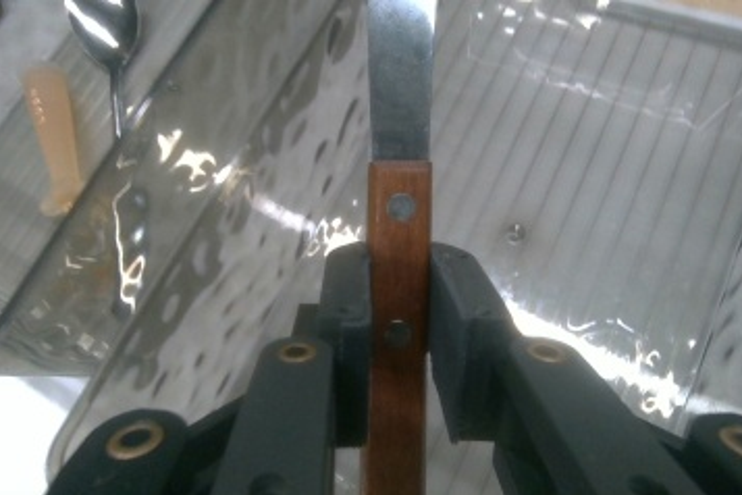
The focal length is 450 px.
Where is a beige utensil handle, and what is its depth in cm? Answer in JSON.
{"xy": [46, 90], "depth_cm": 22.3}
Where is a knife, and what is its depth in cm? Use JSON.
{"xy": [402, 396], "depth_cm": 8.9}
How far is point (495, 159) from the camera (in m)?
0.19
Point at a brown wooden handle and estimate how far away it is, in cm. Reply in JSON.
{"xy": [398, 223], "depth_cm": 8.4}
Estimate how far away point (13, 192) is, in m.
0.22
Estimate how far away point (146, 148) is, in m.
0.14
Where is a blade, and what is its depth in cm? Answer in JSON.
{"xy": [398, 132], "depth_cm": 8.5}
